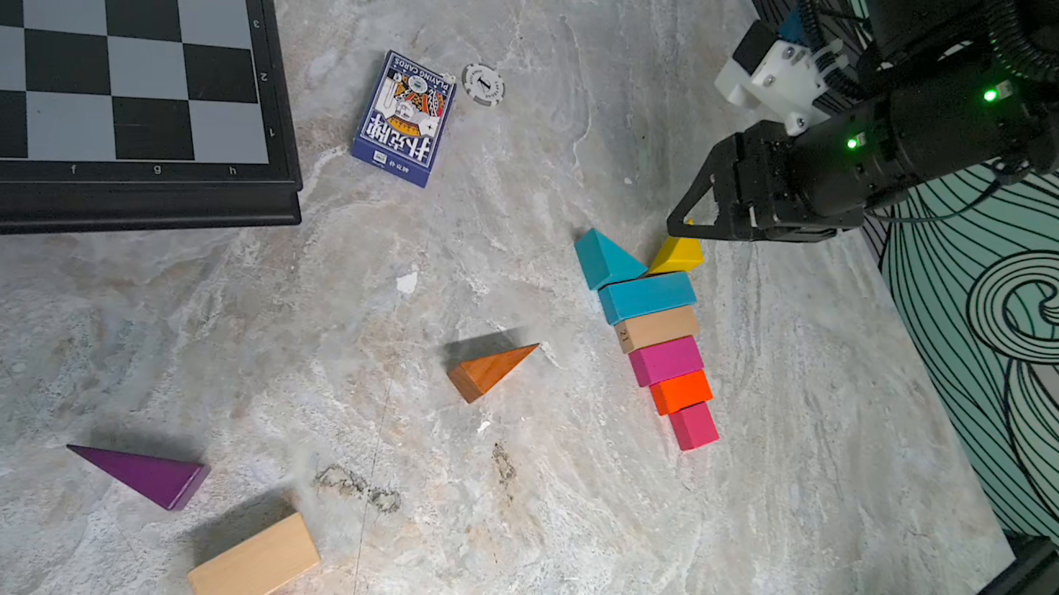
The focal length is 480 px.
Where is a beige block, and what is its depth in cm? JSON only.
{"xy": [275, 556], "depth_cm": 25.3}
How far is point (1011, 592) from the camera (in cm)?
48.0
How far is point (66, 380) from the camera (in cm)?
26.7
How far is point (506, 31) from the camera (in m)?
0.450
